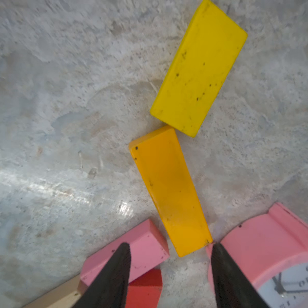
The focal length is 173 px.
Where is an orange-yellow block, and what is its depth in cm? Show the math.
Pixel: (168, 186)
Edges: (152, 200), (192, 182)
Size in the image = √((192 − 152)² + (200 − 182)²) = 44 px
Real size ≈ 2.9 cm
Distance = focal length × real size / size in the image = 173 × 2.9 / 44 = 11.4 cm
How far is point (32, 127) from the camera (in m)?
0.102
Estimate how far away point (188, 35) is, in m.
0.090
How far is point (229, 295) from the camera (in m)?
0.067
